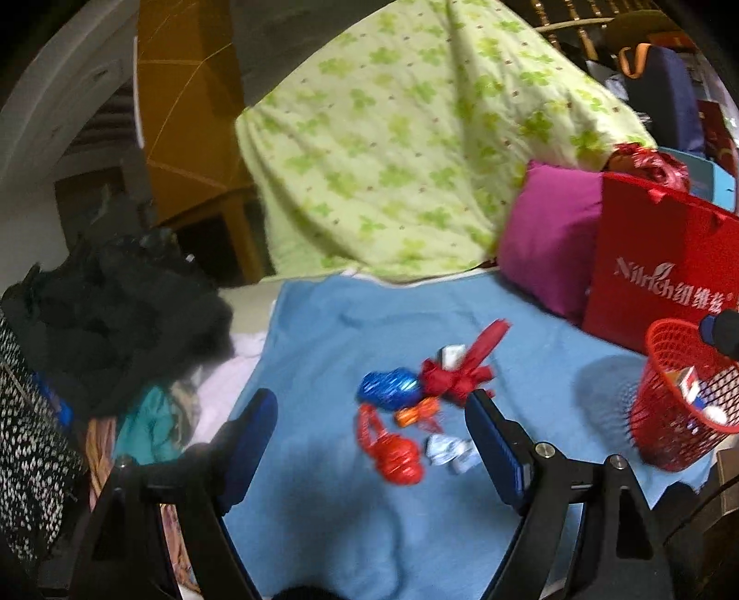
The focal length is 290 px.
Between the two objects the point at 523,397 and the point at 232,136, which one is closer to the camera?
the point at 523,397

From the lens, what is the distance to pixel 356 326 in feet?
2.351

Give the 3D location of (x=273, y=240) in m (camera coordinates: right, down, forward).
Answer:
(-0.408, -0.257, 1.146)

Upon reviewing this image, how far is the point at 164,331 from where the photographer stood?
53.6 cm

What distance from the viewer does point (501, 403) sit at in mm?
389

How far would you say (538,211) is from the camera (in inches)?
23.44

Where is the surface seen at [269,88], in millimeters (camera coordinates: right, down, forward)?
(-459, -991, 979)

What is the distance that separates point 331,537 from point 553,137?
3.332 ft

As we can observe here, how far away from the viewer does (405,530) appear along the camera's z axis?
9.90 inches

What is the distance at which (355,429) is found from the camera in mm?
422

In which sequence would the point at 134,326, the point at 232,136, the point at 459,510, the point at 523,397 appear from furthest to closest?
the point at 232,136 → the point at 134,326 → the point at 523,397 → the point at 459,510

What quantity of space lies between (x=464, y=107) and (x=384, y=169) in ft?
1.349

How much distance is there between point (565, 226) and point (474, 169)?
1.748 ft

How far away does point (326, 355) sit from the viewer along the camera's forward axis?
2.053ft

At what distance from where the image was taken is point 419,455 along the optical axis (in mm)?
351

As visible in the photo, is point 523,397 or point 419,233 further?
point 419,233

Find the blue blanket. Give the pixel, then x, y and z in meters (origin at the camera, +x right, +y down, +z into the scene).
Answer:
(324,333), at (-0.116, 0.085, 0.715)

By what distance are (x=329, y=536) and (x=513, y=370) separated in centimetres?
39.6
